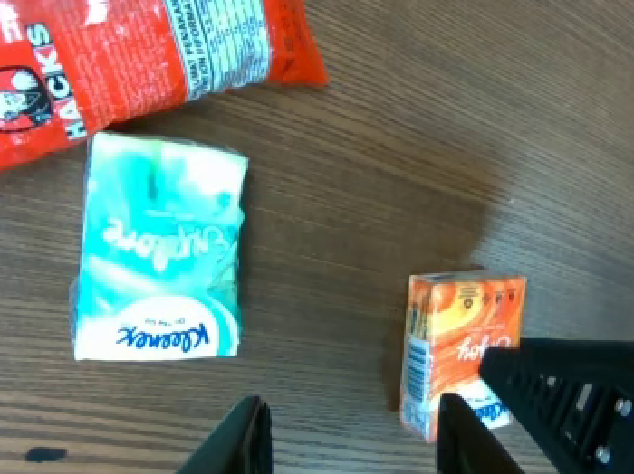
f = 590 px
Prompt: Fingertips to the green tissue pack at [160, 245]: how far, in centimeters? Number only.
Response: 11.4

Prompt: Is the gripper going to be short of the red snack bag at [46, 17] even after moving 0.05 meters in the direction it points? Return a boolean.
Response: True

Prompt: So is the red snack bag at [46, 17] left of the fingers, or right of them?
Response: left

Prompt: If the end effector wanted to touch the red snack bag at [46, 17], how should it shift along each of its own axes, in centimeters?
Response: 8.4 left, 5.2 up and 9.7 forward

